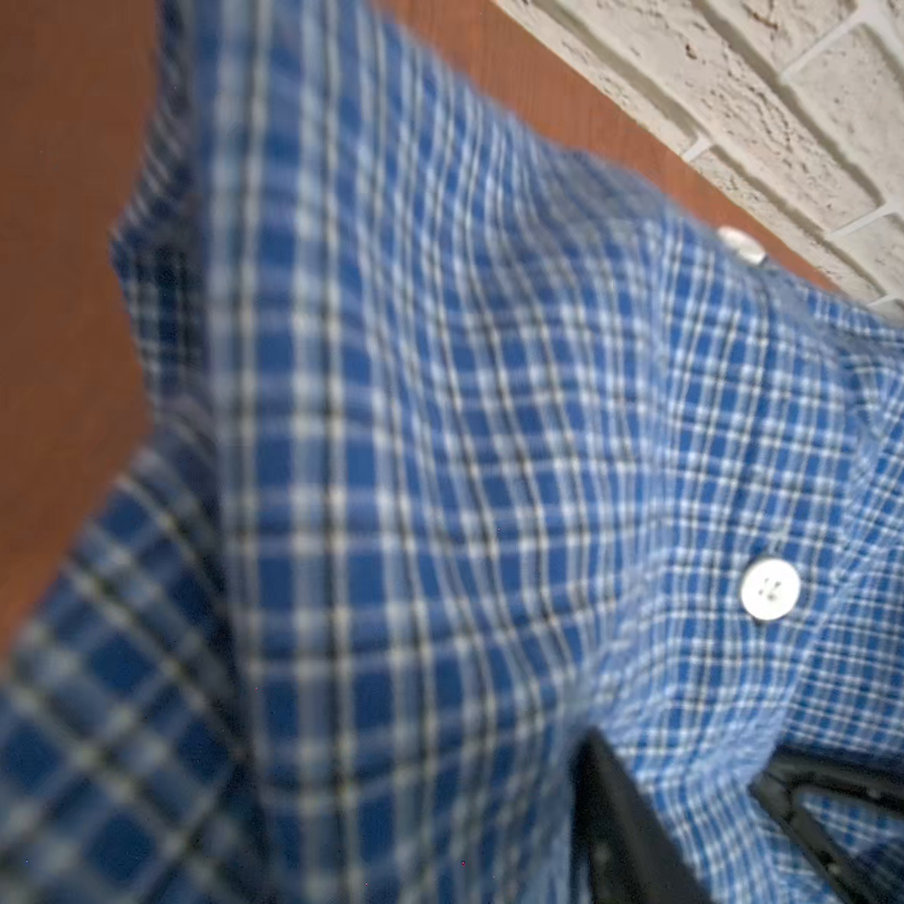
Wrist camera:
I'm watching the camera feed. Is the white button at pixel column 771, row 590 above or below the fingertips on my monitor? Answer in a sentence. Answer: In the photo, the white button at pixel column 771, row 590 is above the fingertips.
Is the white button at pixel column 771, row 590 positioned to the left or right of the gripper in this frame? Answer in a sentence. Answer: Horizontally, the white button at pixel column 771, row 590 is offset from the gripper to the right.
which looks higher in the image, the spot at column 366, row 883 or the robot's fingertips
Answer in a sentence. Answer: The robot's fingertips are higher in the image.
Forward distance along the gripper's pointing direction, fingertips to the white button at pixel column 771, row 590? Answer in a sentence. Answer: For the fingertips to be even with the white button at pixel column 771, row 590, the arm must advance 3 cm.
